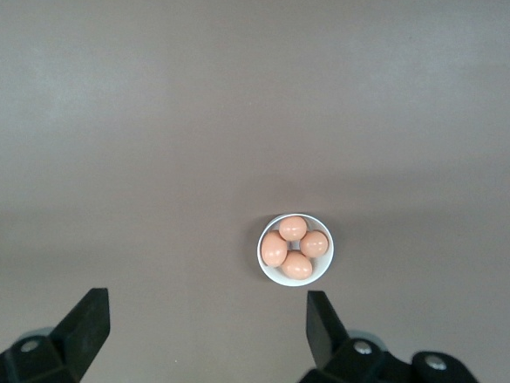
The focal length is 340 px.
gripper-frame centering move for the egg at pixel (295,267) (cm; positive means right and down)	[11.0, 12.1]
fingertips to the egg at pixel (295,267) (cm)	37.4
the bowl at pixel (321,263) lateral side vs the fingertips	right
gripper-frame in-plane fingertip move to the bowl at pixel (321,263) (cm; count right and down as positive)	[15.2, 12.0]
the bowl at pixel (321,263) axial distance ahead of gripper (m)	0.352
